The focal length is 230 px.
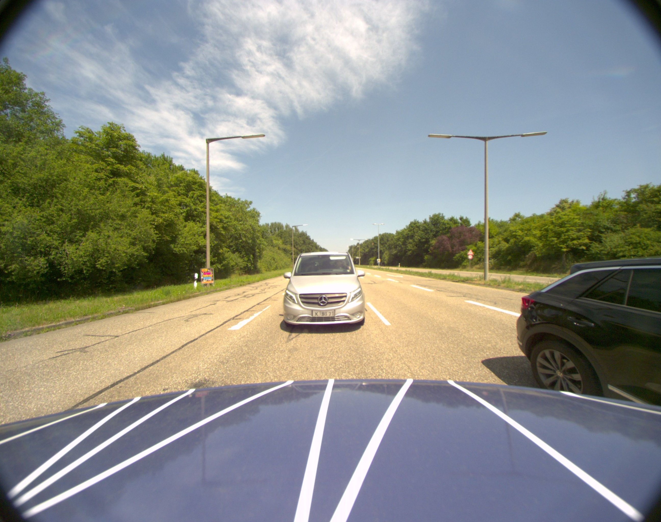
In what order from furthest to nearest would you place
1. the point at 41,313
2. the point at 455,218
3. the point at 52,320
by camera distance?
the point at 455,218, the point at 41,313, the point at 52,320

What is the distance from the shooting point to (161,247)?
14.6 meters

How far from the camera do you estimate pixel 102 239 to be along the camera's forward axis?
923cm

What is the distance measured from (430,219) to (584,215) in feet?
110

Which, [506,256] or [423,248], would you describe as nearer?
[506,256]

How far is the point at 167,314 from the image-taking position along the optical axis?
789cm

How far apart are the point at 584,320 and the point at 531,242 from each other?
34293 millimetres

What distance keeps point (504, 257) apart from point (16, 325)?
41.9 meters

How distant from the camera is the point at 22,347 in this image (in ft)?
16.1

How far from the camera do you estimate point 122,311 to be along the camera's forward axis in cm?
769

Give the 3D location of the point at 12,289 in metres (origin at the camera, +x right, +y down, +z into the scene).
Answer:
(-13.14, 1.08, 9.56)

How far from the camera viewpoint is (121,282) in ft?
44.0

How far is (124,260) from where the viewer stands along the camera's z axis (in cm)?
1042

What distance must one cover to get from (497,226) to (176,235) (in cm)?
5480

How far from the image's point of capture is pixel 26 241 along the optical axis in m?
7.98

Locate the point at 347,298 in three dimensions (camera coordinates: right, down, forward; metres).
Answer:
(0.34, 0.73, 4.94)

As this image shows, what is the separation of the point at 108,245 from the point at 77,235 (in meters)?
1.34

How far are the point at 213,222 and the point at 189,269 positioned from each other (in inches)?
187

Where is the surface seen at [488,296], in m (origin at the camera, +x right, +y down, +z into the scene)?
(6.79, 1.45, 10.09)

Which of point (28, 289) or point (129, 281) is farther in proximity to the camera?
point (129, 281)

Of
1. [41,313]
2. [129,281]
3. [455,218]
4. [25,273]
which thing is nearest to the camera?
[41,313]

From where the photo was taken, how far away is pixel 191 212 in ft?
63.4

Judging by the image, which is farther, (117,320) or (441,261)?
(441,261)
